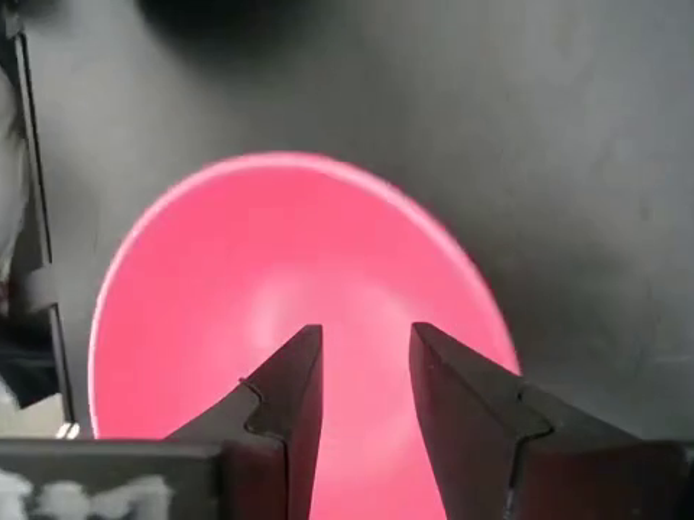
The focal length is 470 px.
Operator: Where along the depth axis is the spot at pixel (645, 33), counting from the camera, in cm?
Robot: 17.6 cm
Operator: Now find how far the spot at pixel (213, 29) is from the spot at pixel (333, 429). I need it in cm.
Robot: 22.2 cm
Operator: i need the depth for the spot at pixel (138, 360)
I need it in cm.
Robot: 19.4 cm
